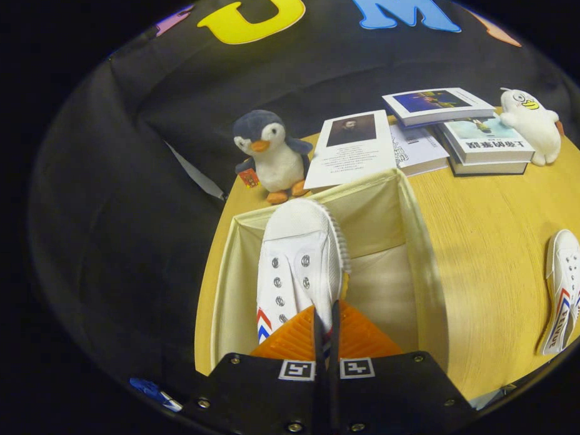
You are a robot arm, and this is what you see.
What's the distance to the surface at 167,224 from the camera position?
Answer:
Approximately 76.7 cm
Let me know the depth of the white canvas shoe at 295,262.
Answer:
Approximately 14.9 cm
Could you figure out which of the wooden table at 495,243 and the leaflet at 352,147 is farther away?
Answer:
The leaflet
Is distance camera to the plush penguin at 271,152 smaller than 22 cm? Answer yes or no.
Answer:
No
